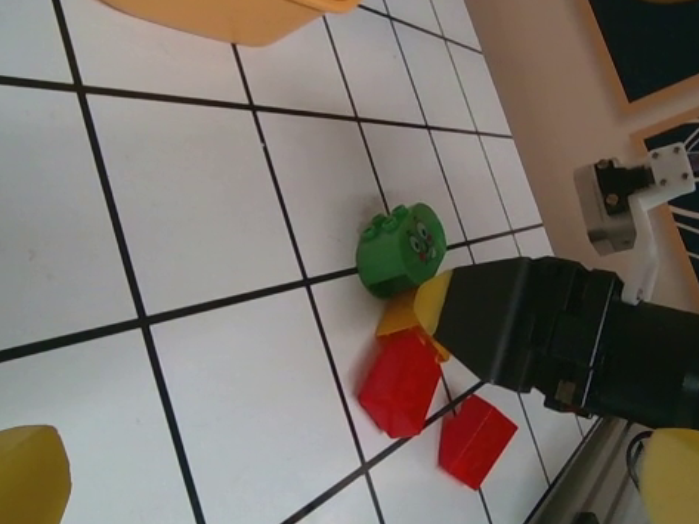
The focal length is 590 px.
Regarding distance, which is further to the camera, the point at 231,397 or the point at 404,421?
the point at 404,421

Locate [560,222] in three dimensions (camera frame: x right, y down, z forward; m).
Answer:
(0.240, -0.046, 0.664)

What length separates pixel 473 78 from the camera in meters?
0.59

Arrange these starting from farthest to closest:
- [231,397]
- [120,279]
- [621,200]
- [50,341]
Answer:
[621,200] → [231,397] → [120,279] → [50,341]

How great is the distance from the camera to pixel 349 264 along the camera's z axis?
1.124 feet

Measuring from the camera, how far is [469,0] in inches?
27.25

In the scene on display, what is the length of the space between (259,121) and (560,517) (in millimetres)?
359

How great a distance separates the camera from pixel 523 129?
67.4 centimetres

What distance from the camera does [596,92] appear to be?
63.0cm

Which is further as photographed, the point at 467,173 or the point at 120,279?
the point at 467,173

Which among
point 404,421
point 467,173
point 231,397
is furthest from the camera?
point 467,173

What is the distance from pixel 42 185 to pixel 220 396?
10.9 cm

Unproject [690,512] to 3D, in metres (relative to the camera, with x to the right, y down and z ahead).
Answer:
(0.048, 0.036, 0.083)

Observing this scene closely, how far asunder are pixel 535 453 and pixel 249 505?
0.28 metres

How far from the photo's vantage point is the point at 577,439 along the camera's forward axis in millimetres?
524

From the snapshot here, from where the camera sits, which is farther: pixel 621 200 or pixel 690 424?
pixel 621 200

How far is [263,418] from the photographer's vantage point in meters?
0.26

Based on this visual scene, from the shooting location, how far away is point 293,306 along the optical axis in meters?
0.30

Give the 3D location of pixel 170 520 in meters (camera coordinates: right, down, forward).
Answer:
(-0.066, 0.095, 0.216)

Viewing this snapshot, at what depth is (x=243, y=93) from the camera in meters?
0.31

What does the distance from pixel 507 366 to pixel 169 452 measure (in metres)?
0.15

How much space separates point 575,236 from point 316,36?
1.334 ft

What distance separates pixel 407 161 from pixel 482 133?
16.6 cm
